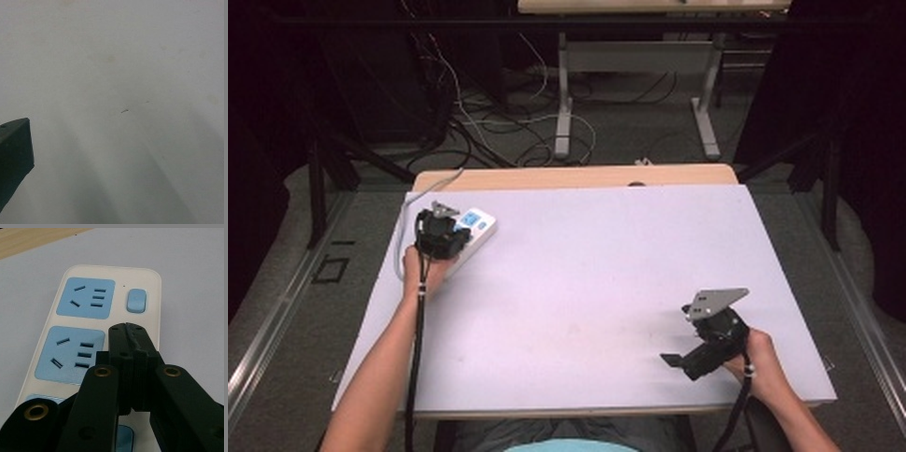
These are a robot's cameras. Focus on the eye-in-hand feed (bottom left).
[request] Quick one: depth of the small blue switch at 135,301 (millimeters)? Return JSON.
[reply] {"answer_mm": 127}
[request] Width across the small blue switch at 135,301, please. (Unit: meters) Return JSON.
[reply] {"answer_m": 0.012}
